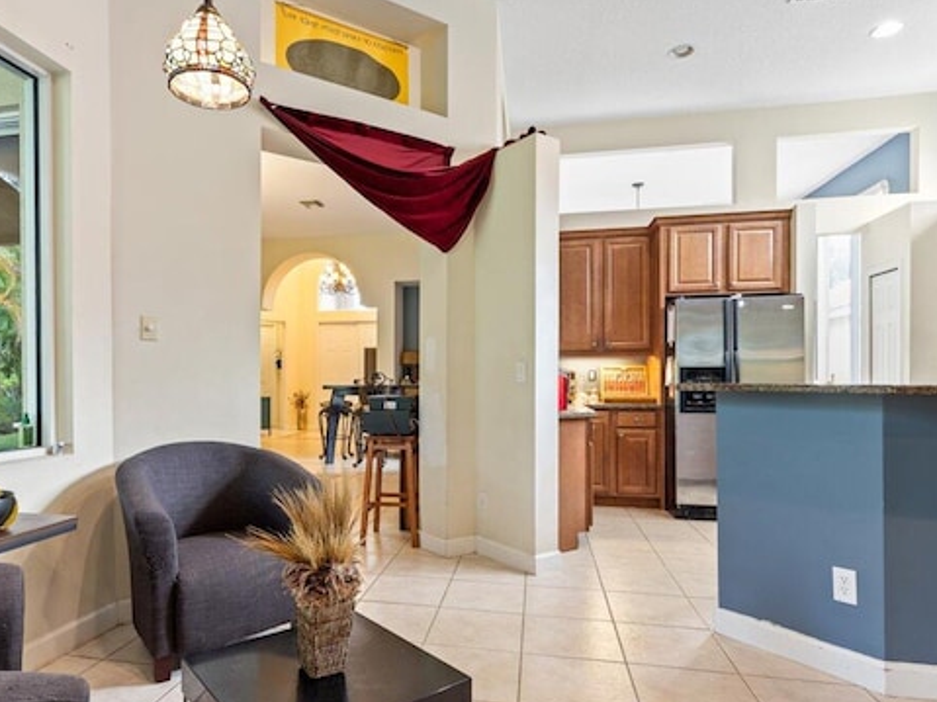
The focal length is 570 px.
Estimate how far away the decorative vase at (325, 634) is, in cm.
148.6
